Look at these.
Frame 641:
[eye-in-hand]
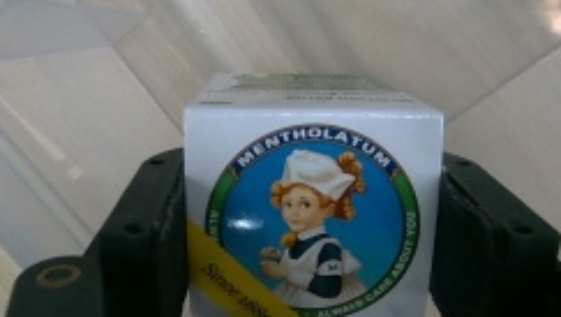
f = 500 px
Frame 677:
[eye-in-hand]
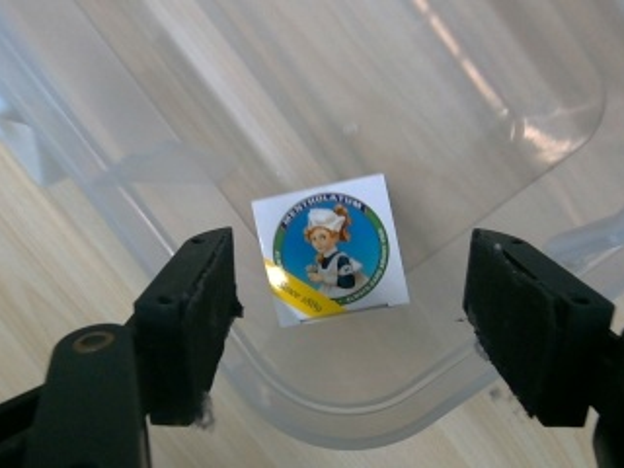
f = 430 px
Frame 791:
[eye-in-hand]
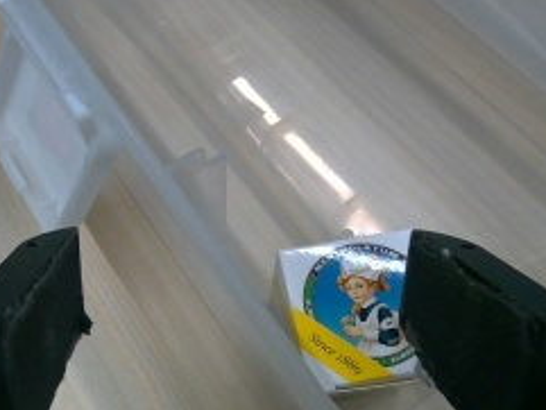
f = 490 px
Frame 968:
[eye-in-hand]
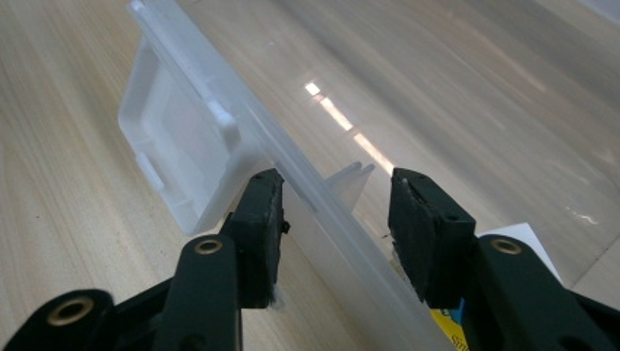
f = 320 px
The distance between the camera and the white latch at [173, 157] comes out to 4.9 inches.
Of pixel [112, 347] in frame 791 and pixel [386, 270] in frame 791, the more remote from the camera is pixel [112, 347] in frame 791.
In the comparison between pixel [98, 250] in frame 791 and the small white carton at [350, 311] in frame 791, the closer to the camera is the small white carton at [350, 311] in frame 791.
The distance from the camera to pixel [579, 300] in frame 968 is 2.4 inches.
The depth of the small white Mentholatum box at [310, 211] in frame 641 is 3.4 inches.
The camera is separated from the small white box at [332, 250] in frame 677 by 5.5 inches.
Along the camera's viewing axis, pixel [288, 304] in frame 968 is 6.2 inches out.
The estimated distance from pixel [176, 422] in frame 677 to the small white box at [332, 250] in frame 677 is 3.1 inches.
